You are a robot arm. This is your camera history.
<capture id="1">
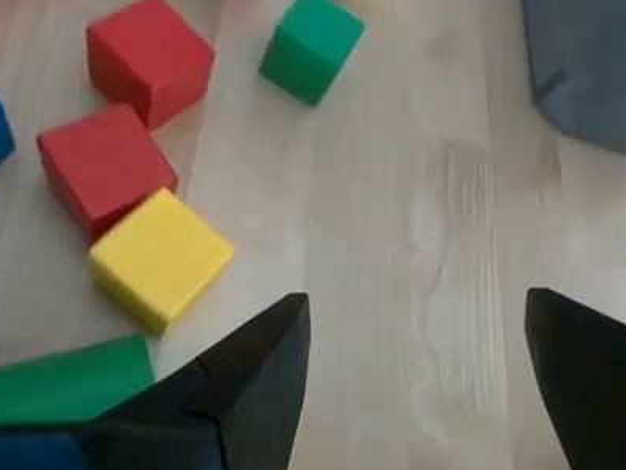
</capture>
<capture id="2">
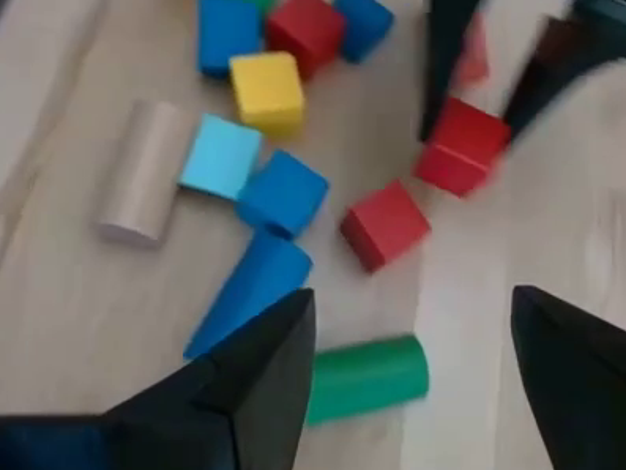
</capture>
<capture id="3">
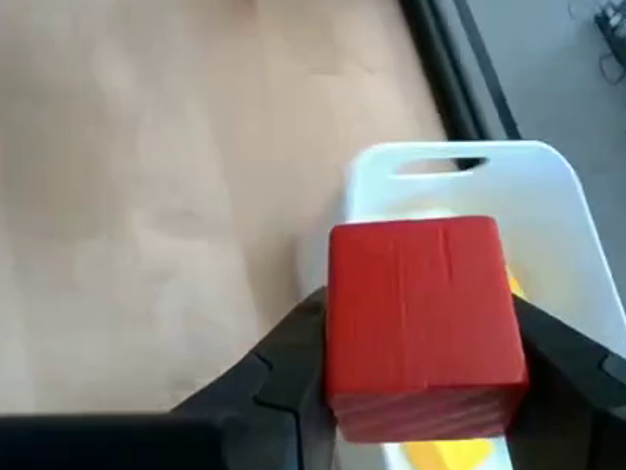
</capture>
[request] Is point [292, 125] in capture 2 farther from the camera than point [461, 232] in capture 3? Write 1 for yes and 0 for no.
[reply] 1
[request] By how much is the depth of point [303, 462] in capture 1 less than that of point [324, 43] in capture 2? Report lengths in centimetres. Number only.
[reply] 8.3
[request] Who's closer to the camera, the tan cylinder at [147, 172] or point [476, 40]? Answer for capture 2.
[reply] tan cylinder at [147, 172]
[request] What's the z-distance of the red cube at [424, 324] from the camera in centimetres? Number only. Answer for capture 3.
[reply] 7.6
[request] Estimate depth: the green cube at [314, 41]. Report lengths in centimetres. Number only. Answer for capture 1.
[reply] 19.8
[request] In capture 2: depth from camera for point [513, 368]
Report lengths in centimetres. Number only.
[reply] 24.9
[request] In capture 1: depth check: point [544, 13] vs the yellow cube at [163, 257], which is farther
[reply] point [544, 13]
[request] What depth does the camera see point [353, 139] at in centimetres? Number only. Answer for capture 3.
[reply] 30.7
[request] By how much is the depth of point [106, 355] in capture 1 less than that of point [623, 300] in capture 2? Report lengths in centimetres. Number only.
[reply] 12.2
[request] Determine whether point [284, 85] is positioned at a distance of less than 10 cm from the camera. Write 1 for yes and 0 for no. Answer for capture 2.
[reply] 0
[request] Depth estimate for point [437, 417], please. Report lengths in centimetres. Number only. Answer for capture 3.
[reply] 8.2
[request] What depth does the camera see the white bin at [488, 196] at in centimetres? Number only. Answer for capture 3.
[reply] 28.7
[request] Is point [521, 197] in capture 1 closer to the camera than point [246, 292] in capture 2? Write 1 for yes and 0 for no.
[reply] 0
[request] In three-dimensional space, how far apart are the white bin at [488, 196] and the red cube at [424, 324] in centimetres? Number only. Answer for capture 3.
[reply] 23.0
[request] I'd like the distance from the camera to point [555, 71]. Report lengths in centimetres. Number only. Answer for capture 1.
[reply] 26.0
